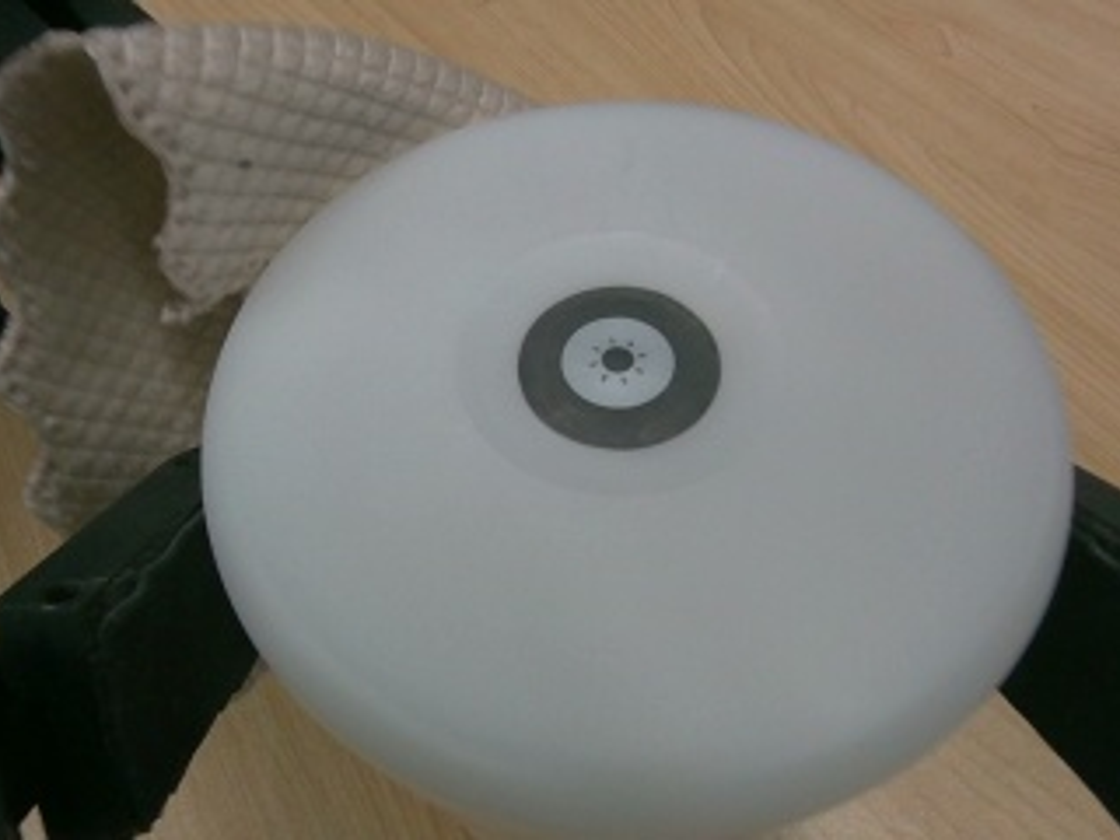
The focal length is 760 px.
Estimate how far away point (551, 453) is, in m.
0.07
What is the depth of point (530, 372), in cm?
6.9
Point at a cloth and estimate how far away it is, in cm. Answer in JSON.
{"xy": [152, 211], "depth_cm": 10.6}
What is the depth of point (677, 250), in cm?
7.5
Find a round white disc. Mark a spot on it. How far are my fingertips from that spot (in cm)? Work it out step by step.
Where the fingertips would meet: pixel (601, 463), depth ≈ 11.2 cm
Round white disc: pixel (642, 509), depth ≈ 6.3 cm
Ahead = object depth - fingertip depth = 6.3 - 11.2 = -4.9 cm
Right of the fingertips ≈ 0.0 cm
Down from the fingertips ≈ 0.1 cm
Distance = √(ahead² + right² + down²) = √((-4.9)² + 0.0² + 0.1²) = 4.9 cm
